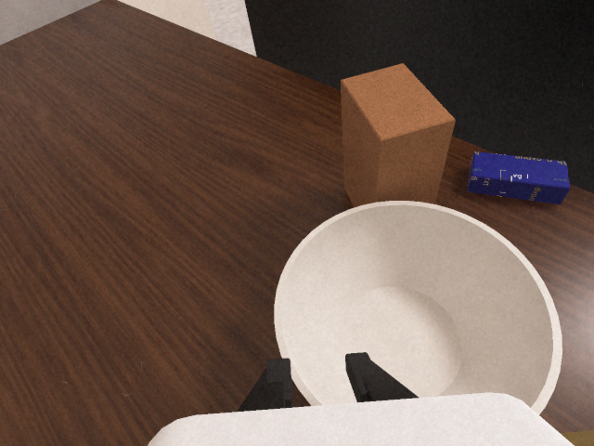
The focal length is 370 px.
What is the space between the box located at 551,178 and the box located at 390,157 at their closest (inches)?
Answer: 2
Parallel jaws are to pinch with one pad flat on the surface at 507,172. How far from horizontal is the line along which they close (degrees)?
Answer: 90
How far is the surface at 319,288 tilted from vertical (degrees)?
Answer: 34
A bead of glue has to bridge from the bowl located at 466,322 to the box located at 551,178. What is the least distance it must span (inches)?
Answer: 3
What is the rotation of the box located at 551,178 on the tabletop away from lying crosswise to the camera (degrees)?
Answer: 18
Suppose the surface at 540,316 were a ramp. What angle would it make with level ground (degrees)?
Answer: 78
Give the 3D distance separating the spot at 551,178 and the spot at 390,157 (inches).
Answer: 6
